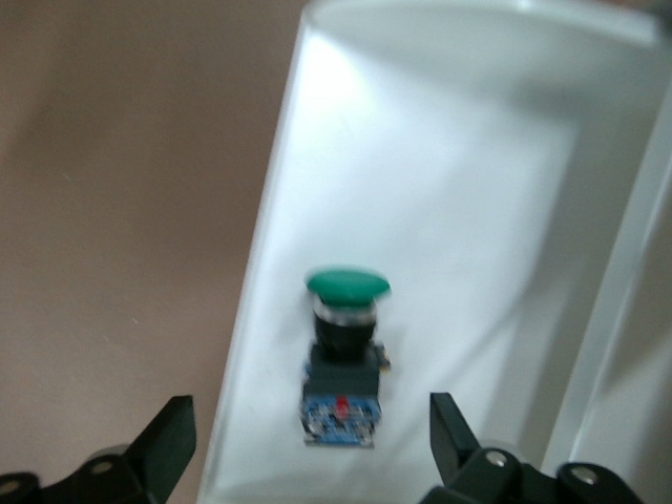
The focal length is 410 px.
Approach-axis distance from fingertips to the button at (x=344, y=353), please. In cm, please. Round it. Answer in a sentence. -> The forward distance from the fingertips along the approach axis to the button at (x=344, y=353) is 10cm.
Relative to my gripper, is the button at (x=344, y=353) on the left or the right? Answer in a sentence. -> With respect to the fingers, the button at (x=344, y=353) is located on the right.
